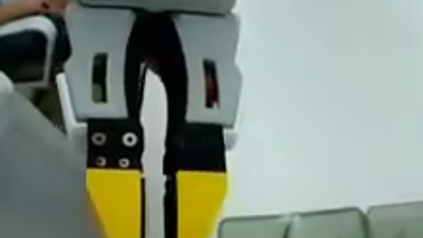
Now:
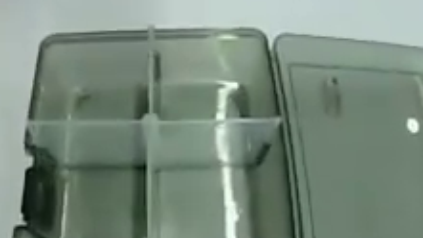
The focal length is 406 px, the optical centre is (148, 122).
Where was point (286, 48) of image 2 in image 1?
[373, 216]
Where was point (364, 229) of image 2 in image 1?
out of view
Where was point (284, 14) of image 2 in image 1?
[364, 179]
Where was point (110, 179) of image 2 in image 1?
out of view
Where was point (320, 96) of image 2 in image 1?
out of view
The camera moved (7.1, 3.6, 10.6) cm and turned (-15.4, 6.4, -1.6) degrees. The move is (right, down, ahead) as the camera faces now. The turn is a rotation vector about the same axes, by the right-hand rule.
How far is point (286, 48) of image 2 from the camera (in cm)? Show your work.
In image 1: (373, 216)
Lens distortion: too large to triangulate
Depth ≈ 20.1 cm
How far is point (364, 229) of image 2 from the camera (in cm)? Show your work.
In image 1: out of view, so can't triangulate
Depth ≈ 17.1 cm
